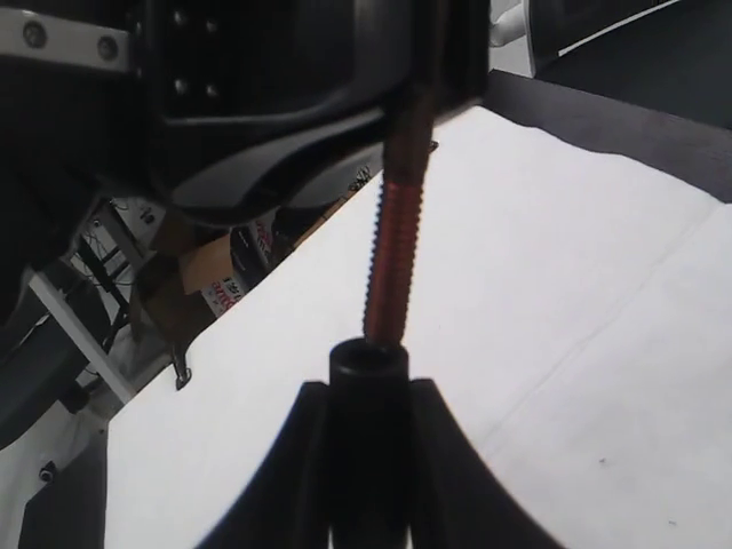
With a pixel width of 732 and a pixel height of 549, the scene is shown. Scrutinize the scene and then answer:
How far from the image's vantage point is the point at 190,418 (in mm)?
526

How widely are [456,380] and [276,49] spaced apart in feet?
1.052

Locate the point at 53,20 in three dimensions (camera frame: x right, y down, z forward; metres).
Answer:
(-0.063, -0.044, 0.109)

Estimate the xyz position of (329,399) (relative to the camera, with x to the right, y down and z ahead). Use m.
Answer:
(-0.010, 0.028, 0.104)

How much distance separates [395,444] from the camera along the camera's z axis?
0.101 meters

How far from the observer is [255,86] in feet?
0.349

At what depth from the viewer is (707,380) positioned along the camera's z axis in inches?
12.45

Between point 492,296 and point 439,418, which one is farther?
point 492,296

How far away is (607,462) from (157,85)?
11.62 inches

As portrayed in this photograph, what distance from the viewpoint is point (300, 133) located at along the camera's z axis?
4.21 inches

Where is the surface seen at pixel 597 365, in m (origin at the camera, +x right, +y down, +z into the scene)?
(0.134, 0.073, 0.352)

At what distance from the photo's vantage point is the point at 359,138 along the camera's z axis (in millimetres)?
114

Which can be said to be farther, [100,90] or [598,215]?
[598,215]

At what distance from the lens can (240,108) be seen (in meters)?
0.109

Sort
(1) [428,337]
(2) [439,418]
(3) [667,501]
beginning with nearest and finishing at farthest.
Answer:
(2) [439,418] < (3) [667,501] < (1) [428,337]

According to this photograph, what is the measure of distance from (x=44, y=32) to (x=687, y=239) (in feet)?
1.312

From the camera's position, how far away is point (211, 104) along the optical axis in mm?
110

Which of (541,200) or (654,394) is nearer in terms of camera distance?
(654,394)

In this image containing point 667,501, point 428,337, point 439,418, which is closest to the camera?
point 439,418

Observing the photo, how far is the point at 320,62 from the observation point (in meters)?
0.099

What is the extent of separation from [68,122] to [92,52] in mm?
15

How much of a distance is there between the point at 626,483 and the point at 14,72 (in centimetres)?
31.2
